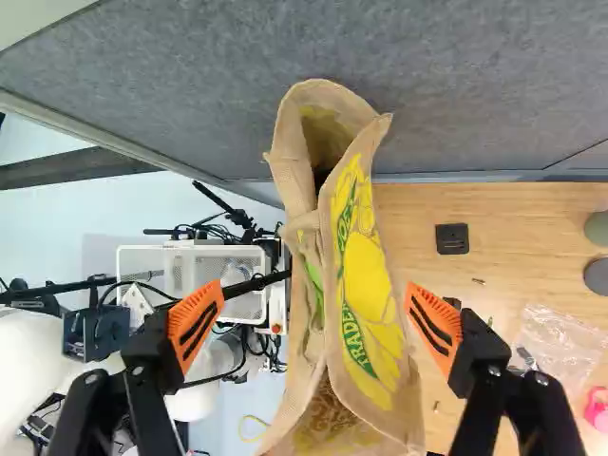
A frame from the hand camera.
### Estimate the camera's range to point [181, 212]. (Unit: inches) Format: JSON
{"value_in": 61.8}

### hey which is further back, point [275, 107] or point [388, 422]
Format: JSON
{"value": "point [275, 107]"}

### Measure point [181, 212] to point [492, 66], straight line. (Unit: inches) Format: JSON
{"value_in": 68.3}

### Is point [109, 18] nearer to the point the photo was taken from than point [492, 66]? Format: JSON
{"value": true}

### Pick the farther one: point [467, 329] or point [436, 245]. Format: JSON
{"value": "point [436, 245]"}

### Give the 3D distance separating point [388, 422] and point [467, 329]. (Unit: inches) Format: JSON
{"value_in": 7.6}

